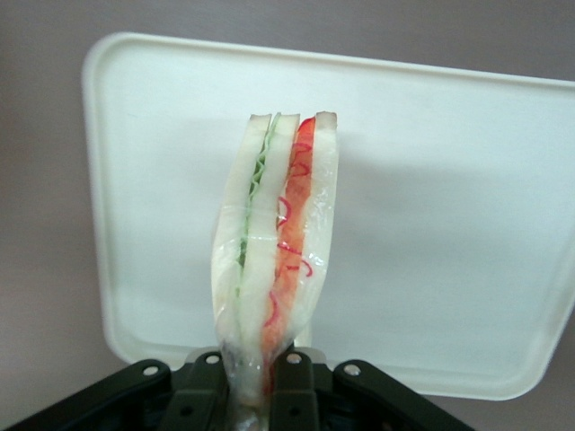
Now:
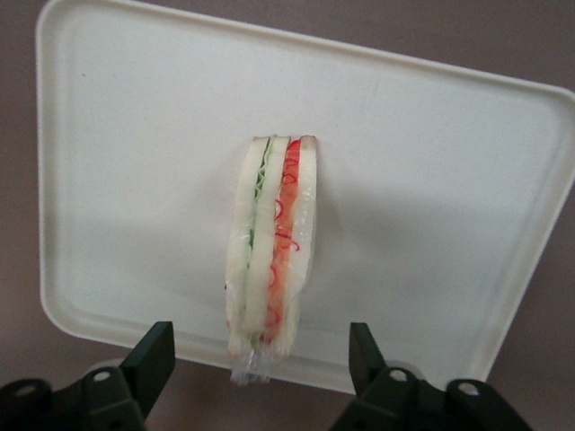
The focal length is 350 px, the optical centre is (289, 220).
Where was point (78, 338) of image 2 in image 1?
hidden
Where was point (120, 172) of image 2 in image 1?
[176, 207]
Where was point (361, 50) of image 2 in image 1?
[412, 67]
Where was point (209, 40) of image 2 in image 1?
[259, 70]
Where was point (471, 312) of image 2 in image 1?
[528, 307]
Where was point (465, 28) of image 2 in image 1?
[515, 35]
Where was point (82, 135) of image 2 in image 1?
[135, 174]
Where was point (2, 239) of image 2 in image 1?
[62, 281]
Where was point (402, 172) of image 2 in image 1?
[456, 181]
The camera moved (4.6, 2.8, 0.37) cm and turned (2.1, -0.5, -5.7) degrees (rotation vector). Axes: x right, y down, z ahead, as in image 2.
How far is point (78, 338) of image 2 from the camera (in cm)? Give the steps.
In image 1: hidden, so can't triangulate
Depth ≈ 31.4 cm
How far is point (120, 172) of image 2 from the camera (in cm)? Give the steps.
In image 1: (176, 207)
Lens distortion: small
With the camera's turn undone = (176, 207) rotated by (-2.1, 0.5, 5.7) degrees = (181, 209)
Parallax in x = 181 - 120 = 61 px
Pixels from centre = 181 - 289 = -108 px
Depth = (focal length · move right - pixels from centre · move ahead) / parallax = (350 · 4.6 - (-108) · 0.37) / 61 = (1610 - (-39.96)) / 61 = 1649.96 / 61 = 27.0 cm
